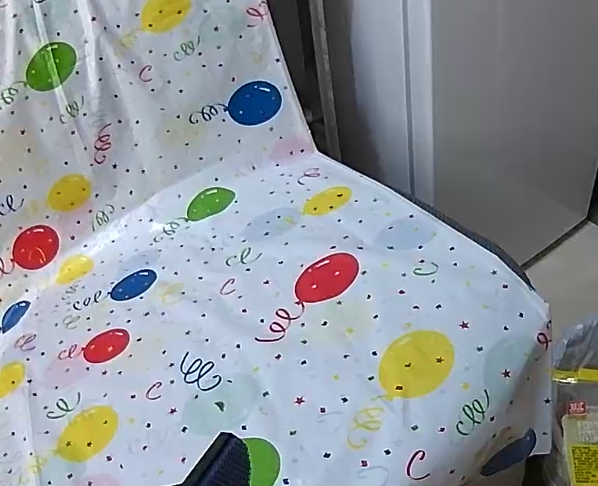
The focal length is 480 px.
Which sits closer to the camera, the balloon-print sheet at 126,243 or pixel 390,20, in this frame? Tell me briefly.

That's the balloon-print sheet at 126,243.

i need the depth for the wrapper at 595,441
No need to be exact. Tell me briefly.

That's 0.36m.

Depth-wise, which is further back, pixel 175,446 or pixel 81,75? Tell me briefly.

Pixel 81,75 is further away.

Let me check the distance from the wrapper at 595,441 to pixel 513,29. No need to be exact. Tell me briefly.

Straight line: 0.53m.

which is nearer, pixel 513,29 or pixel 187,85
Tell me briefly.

That would be pixel 187,85.

